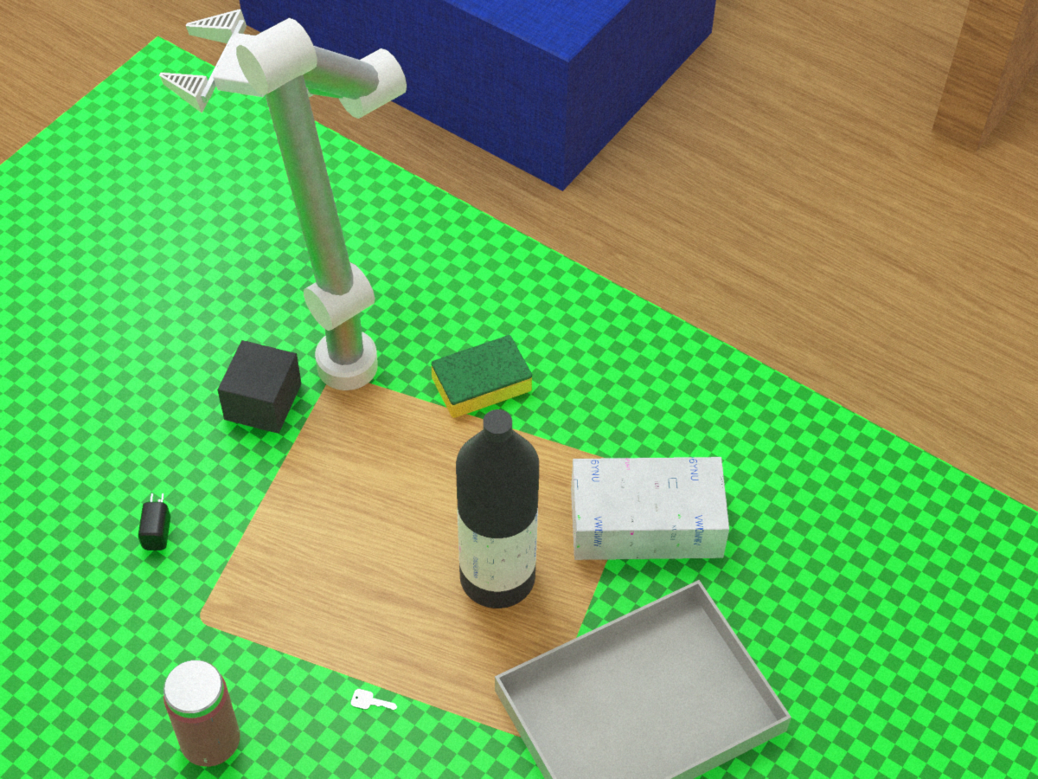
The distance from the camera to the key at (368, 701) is 1.87 metres.
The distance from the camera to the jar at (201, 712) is 1.72 metres.
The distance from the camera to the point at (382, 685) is 1.88 metres.
